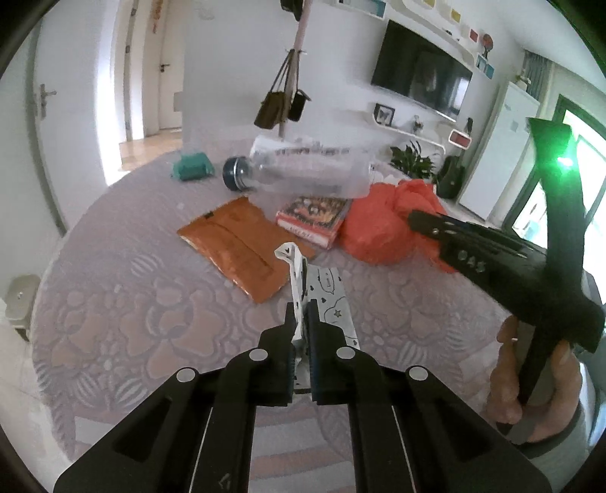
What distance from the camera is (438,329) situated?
0.563 ft

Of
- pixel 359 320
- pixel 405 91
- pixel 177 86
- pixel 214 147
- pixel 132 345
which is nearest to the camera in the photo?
pixel 132 345

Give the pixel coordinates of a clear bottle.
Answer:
(306, 167)

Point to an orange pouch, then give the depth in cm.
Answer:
[235,246], 19.2 cm

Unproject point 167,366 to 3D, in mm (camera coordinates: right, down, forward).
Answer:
(-87, 74, 119)

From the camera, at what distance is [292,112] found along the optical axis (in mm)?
1273

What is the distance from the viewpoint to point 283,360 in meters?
0.077

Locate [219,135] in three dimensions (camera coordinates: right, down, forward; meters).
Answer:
(-0.596, -0.828, 1.444)

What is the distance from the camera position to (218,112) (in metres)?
1.319

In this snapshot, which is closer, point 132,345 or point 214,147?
point 132,345

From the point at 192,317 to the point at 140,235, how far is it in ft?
0.357

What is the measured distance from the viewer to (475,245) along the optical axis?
0.097m

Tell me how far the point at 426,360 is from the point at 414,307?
51 mm

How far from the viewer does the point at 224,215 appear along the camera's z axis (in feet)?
0.721

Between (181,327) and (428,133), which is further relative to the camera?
(428,133)

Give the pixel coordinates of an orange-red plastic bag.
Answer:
(378, 226)

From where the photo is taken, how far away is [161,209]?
0.709ft

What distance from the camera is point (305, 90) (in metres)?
1.352

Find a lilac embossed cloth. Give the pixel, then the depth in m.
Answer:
[113, 321], 0.126 m

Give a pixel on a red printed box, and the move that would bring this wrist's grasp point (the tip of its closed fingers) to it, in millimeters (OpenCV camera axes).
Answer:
[314, 217], offset (12, -67, 89)

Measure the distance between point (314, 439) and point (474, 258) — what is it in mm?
136

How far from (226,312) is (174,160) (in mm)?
266
